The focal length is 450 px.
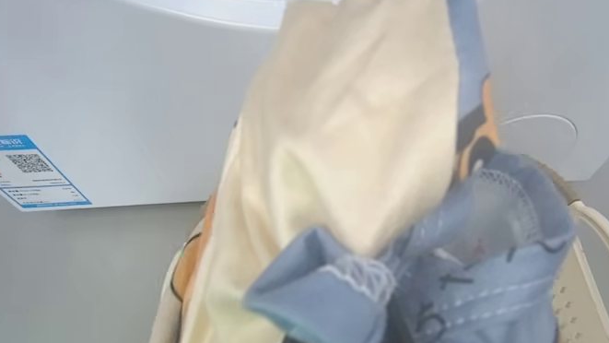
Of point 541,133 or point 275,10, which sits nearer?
point 275,10

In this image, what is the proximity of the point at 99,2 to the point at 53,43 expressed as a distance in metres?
0.045

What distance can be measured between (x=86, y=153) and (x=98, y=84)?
8.4 centimetres

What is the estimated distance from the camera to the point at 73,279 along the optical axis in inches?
17.18

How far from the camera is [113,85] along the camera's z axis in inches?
12.39

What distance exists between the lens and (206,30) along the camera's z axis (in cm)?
28.1

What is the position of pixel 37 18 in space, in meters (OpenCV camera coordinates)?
(-0.146, -0.083, 0.269)

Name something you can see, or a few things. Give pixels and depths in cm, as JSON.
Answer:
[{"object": "blue label", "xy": [16, 169], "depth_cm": 39.0}]

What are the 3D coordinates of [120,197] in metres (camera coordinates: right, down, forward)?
(-0.166, 0.026, 0.435)

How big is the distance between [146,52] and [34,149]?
146 mm

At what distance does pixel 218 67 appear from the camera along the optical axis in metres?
0.304

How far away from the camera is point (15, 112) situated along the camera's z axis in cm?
33.2

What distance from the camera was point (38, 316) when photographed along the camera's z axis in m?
0.419

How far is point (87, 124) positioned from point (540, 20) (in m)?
0.318

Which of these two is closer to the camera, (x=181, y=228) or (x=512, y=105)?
(x=512, y=105)

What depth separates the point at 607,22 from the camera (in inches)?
10.89

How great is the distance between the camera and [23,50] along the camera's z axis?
287mm
